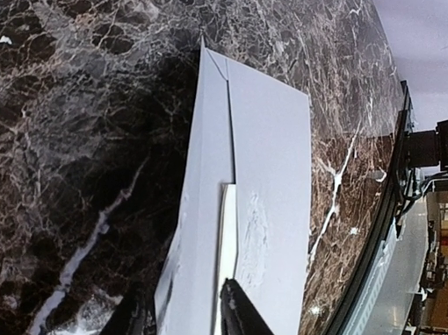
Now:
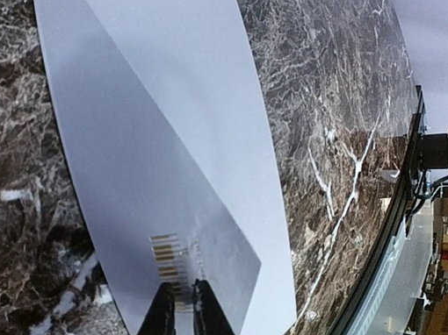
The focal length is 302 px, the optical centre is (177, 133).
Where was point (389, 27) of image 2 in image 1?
[369, 25]
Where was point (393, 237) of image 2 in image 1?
[382, 242]
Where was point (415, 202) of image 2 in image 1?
[404, 204]
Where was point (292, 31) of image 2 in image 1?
[255, 47]
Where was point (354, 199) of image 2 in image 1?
[334, 213]
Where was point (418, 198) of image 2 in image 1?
[407, 200]
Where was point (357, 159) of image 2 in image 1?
[337, 171]
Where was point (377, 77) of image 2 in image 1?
[356, 81]
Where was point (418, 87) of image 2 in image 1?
[403, 82]
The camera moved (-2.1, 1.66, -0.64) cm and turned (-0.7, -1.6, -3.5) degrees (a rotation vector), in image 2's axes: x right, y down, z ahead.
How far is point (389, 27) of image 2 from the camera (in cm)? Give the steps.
Match in image 1: (369, 25)
Lens distortion: too large to triangulate
Depth by eye ≈ 38.7 cm
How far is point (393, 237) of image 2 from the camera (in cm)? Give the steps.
Match in image 1: (382, 242)
Lens distortion: too large to triangulate
Depth by eye ≈ 32.7 cm
